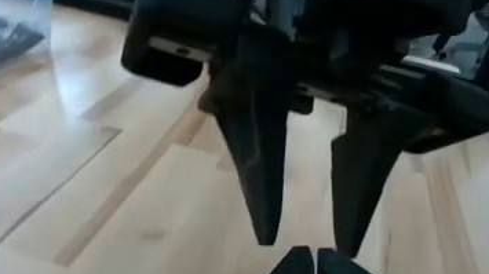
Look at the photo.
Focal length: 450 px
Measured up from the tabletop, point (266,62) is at 131mm.
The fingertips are 116mm off the tabletop.
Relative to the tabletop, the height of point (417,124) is 111mm.
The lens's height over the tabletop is 190mm.
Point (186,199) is 0mm above the tabletop.
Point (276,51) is 134mm above the tabletop.
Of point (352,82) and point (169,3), point (169,3) is higher.
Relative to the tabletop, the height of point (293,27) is 141mm.
